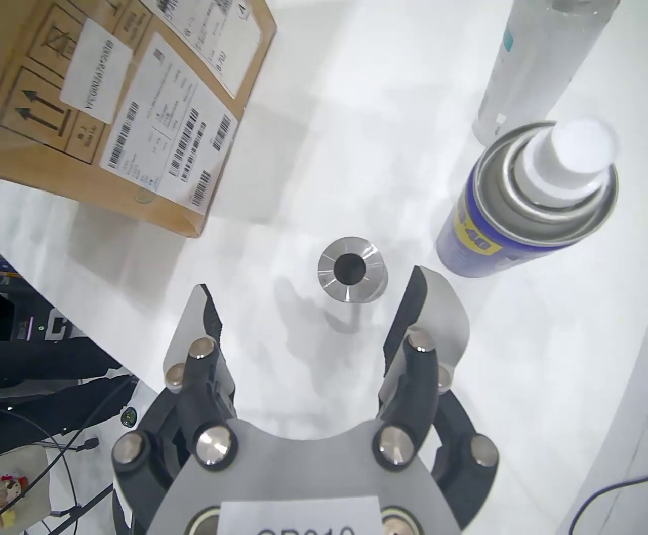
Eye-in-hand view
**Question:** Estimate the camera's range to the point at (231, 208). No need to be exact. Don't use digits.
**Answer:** Two hundred forty millimetres

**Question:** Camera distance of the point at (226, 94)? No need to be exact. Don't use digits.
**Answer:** Two hundred sixteen millimetres

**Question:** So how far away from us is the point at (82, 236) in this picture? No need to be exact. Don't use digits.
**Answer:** Three hundred twenty-nine millimetres

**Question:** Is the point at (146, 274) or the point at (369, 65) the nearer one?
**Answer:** The point at (369, 65)

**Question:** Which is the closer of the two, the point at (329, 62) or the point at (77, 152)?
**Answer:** The point at (77, 152)

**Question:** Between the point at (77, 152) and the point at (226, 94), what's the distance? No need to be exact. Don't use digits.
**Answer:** One hundred thirty-three millimetres

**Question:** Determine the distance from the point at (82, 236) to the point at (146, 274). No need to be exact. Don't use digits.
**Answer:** One hundred forty-seven millimetres

